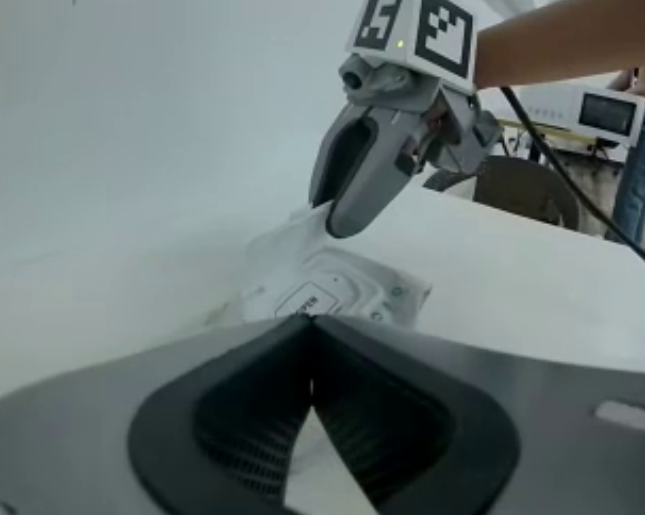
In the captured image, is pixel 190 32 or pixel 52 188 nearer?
pixel 52 188

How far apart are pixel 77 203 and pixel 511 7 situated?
258.1 cm

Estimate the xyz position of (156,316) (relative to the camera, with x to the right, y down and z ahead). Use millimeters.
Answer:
(-147, 58, 278)

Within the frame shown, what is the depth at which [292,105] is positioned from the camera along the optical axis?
51.5 centimetres

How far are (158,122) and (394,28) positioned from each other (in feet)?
1.053

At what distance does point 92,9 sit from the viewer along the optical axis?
0.230 metres

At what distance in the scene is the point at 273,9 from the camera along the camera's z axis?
39.7 cm

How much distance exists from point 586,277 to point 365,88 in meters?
0.359

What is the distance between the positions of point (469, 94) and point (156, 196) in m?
0.392

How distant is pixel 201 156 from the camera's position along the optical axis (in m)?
0.426

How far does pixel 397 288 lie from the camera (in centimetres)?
26.1

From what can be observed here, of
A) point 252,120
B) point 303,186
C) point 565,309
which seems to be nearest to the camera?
point 565,309

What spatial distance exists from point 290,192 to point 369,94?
30.9cm

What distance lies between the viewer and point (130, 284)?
1.010 ft

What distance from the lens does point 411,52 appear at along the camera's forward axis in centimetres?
16.3

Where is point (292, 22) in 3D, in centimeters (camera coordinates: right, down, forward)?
(-4.9, -38.6, 43.4)

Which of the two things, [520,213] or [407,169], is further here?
[520,213]

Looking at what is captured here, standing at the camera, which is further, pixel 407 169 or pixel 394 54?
pixel 407 169

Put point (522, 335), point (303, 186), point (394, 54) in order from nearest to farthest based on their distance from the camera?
point (394, 54) → point (522, 335) → point (303, 186)

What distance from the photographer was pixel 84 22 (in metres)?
0.232

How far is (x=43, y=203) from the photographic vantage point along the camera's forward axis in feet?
0.961

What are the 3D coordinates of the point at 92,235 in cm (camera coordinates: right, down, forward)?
(-28.6, -1.3, 35.4)

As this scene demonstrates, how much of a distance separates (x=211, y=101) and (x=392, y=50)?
0.317 meters
